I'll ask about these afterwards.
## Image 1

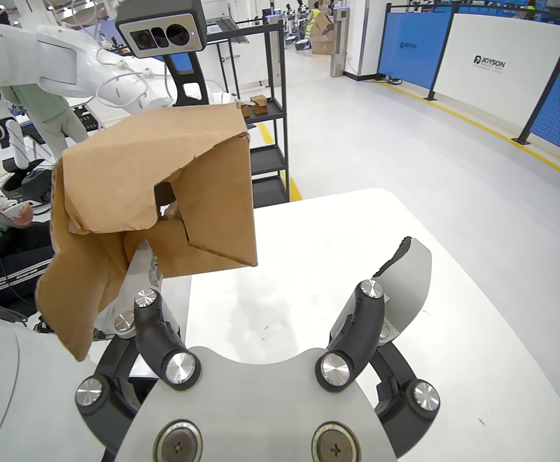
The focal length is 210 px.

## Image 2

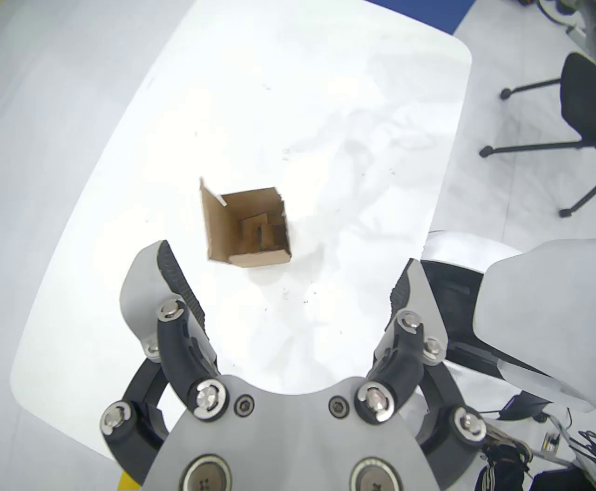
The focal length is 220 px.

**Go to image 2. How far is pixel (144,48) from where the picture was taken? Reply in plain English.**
Depth: 1.18 meters.

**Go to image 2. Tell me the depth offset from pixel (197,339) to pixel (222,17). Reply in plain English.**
It's 0.34 meters deeper.

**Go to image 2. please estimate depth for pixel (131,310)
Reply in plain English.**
Approximately 0.09 meters.

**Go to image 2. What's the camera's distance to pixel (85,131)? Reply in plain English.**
Somewhere near 1.11 meters.

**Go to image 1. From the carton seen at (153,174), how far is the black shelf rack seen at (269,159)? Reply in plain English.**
Roughly 1.26 meters in a straight line.

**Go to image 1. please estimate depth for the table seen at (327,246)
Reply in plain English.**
0.51 meters from the camera.

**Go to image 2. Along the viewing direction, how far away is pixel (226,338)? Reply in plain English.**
Looks like 0.35 meters.

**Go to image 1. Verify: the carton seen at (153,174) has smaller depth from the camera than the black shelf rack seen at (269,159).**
Yes

